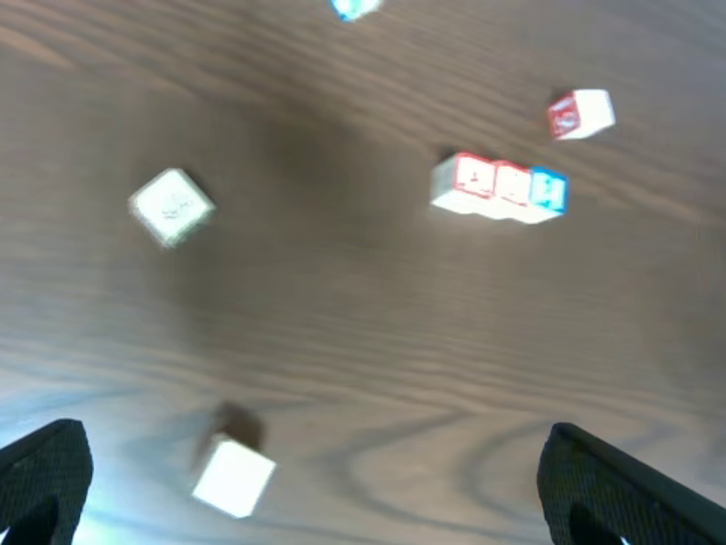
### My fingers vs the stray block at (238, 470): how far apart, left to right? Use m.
The lateral offset of the stray block at (238, 470) from the gripper fingertips is 0.038 m to the left.

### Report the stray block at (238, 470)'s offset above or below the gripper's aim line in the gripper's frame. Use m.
The up/down offset of the stray block at (238, 470) from the tool axis, in the tool frame, is 0.134 m down.

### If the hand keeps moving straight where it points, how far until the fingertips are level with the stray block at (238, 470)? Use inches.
The forward distance from the fingertips along the approach axis to the stray block at (238, 470) is 4.5 in.

